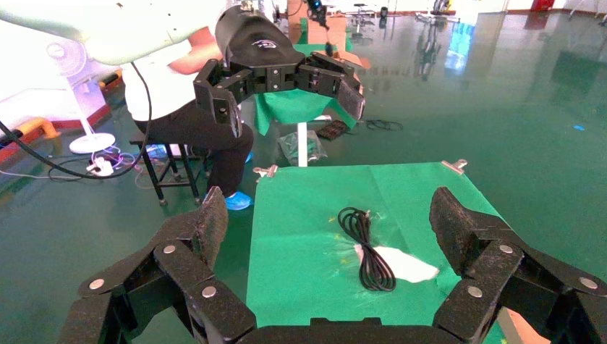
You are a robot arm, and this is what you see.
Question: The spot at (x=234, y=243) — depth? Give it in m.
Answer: Approx. 1.77 m

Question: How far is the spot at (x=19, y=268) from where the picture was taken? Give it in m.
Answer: Approx. 1.68 m

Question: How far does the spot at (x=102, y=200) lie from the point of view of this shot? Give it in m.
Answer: Approx. 2.15 m

